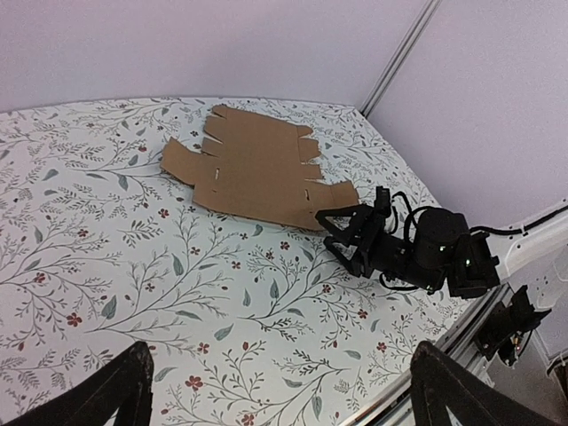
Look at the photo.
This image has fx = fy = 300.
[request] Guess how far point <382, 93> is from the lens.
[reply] Approx. 950 mm.
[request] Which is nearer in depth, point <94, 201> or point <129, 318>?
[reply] Point <129, 318>.
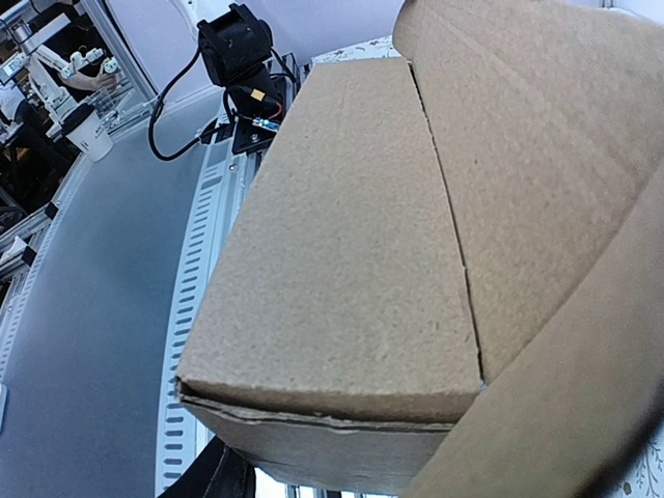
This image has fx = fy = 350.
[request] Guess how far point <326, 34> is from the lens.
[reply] Approx. 580 mm.
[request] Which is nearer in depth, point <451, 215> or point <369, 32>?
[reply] Point <451, 215>.
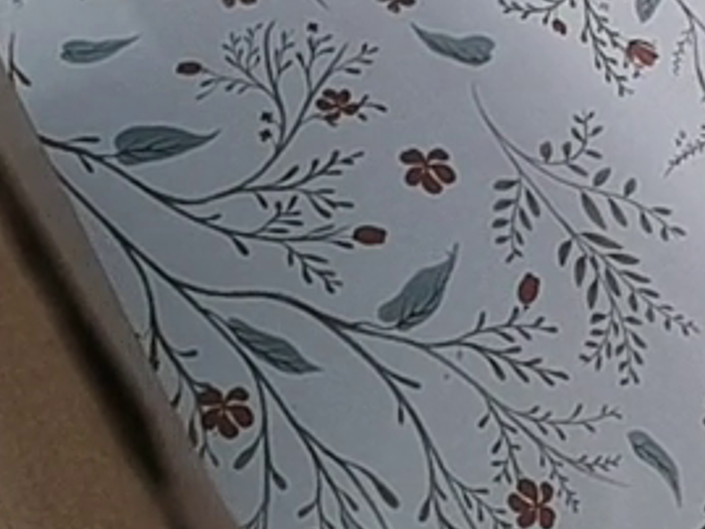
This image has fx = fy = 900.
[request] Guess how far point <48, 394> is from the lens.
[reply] Approx. 213 mm.
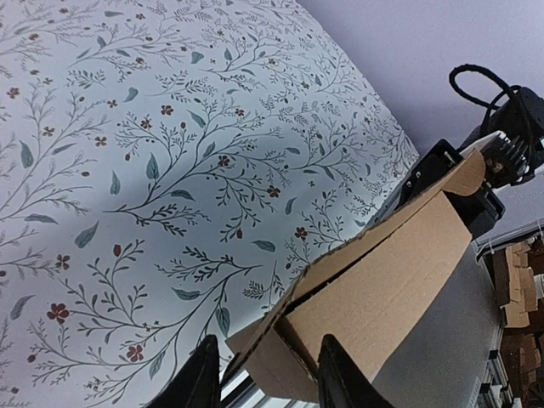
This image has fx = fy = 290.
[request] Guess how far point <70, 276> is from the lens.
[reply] Approx. 210 mm.
